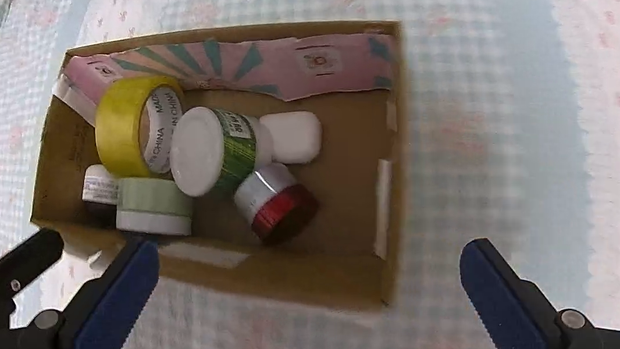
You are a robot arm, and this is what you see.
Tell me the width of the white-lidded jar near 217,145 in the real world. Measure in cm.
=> 7.9
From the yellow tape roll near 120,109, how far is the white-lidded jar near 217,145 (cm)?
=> 9.1
